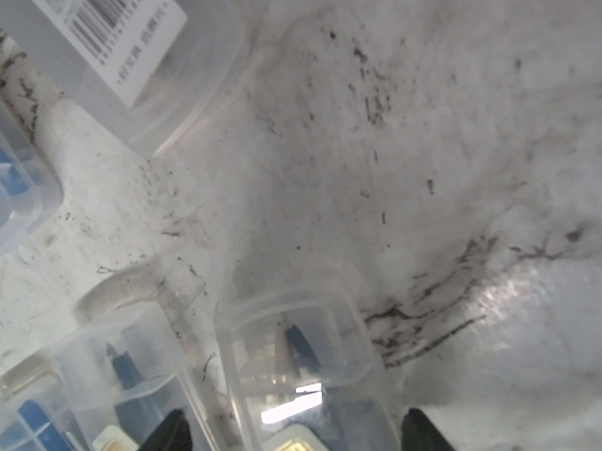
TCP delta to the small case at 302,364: right 1 millimeter, up 13 millimeters and forward 12 millimeters
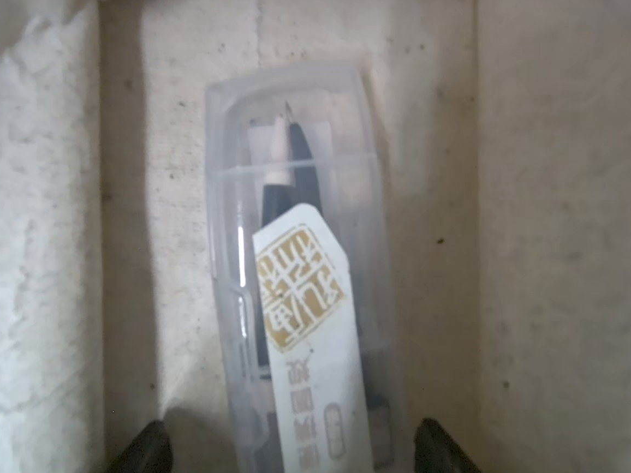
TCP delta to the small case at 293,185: left 1 millimeter, up 56 millimeters and forward 33 millimeters
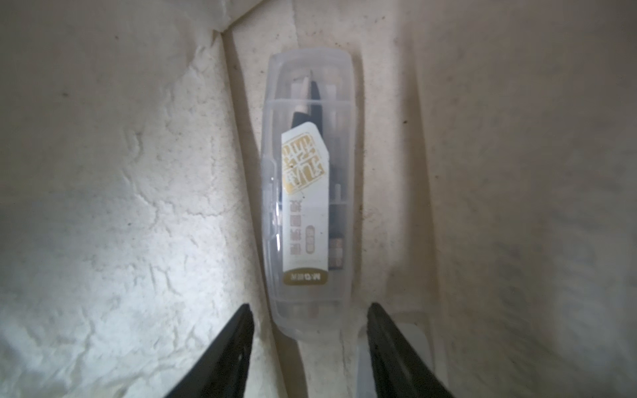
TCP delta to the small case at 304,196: left 4 millimeters, up 43 millimeters and forward 25 millimeters
